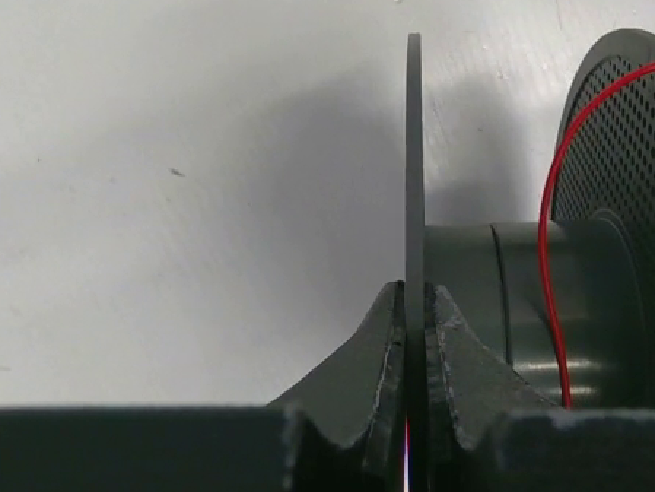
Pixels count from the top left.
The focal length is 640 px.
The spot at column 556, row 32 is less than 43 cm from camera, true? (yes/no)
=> yes
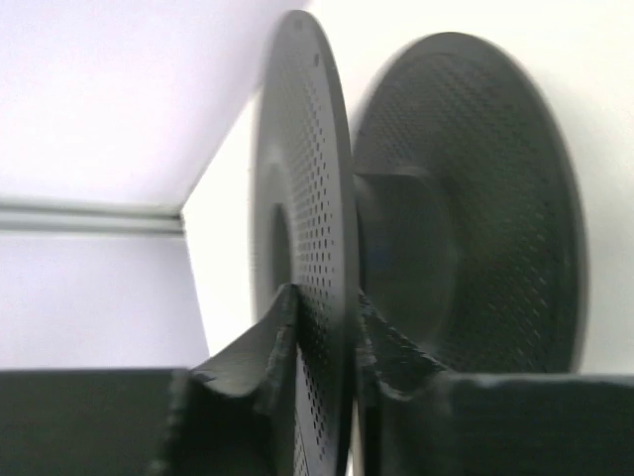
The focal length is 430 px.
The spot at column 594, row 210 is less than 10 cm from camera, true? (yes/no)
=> no
